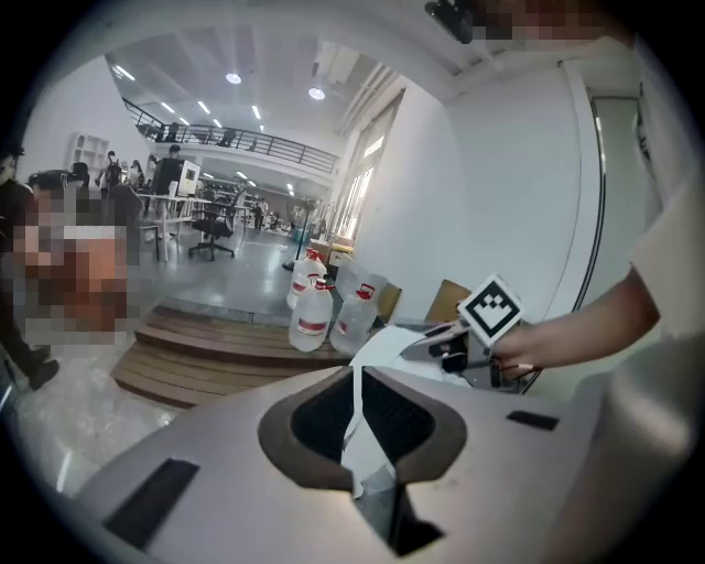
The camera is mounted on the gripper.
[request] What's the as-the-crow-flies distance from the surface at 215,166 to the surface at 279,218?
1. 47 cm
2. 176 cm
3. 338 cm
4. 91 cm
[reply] 3. 338 cm
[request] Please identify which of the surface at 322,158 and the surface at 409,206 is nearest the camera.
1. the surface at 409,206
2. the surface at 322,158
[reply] 1. the surface at 409,206
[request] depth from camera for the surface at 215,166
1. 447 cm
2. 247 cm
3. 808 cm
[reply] 1. 447 cm
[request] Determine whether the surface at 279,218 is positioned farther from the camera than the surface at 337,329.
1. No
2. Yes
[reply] 2. Yes
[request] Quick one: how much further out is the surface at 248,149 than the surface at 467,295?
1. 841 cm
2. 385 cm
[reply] 2. 385 cm
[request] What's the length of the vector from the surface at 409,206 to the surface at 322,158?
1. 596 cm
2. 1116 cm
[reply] 1. 596 cm
